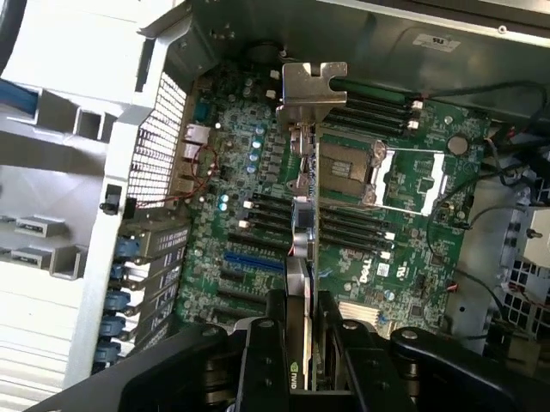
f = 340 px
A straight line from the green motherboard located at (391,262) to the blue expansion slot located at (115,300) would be 10.4 inches long.
